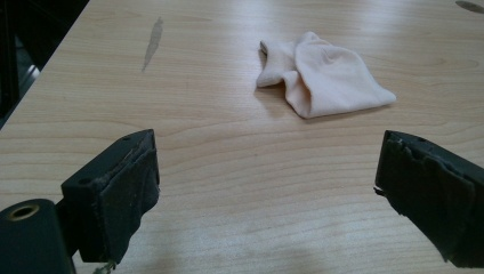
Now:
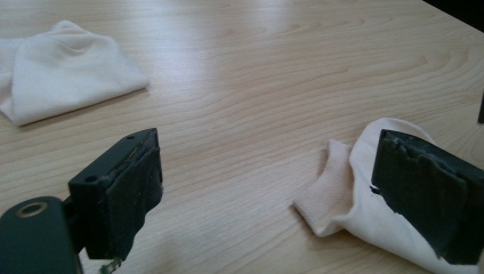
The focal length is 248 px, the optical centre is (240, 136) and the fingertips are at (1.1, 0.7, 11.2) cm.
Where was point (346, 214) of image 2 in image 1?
out of view
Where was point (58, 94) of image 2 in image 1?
[335, 97]
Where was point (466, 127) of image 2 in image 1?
out of view
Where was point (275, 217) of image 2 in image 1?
out of view
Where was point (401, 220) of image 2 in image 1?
out of view
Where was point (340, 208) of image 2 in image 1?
out of view
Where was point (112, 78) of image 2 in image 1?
[370, 91]
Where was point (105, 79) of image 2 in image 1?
[364, 90]
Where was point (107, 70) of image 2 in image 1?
[363, 82]
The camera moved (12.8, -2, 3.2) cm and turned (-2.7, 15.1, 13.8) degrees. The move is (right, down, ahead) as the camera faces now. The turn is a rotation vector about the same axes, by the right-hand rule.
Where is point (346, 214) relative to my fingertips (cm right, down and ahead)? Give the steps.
Match in image 1: out of view, so can't triangulate
Depth ≈ 14.1 cm
Right of the camera = (x - centre x) * depth / focal length = (346 - 240) * 14.1 / 248 = 6.0 cm
Down from the camera = (y - centre y) * depth / focal length = (214 - 136) * 14.1 / 248 = 4.4 cm
From the fingertips = (right, down, depth) - fingertips = (6.0, 4.4, 14.1) - (1.1, 0.7, 11.2) = (4.9, 3.7, 2.9) cm
Between the fingers? no
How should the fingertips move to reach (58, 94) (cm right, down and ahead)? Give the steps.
Match in image 1: (335, 97)
Lens distortion: small
With the camera's turn undone = (335, 97) rotated by (2.7, -15.1, -13.8) degrees = (254, 75)
Disparity in x = 254 - 58 = 196 px
Pixels from centre = 254 - 240 = 14 px
Depth = (focal length * move right - pixels from centre * move ahead) / disparity = (248 * 12.8 - 14 * 3.2) / 196 = (3174.4 - 44.8) / 196 = 3129.6 / 196 = 16.0 cm
Right of the camera ≈ -11.9 cm
Down from the camera ≈ -2.8 cm
From the fingertips = (right, down, depth) - fingertips = (-11.9, -2.8, 16.0) - (1.1, 0.7, 11.2) = (-13.0, -3.5, 4.8) cm
Between the fingers? no
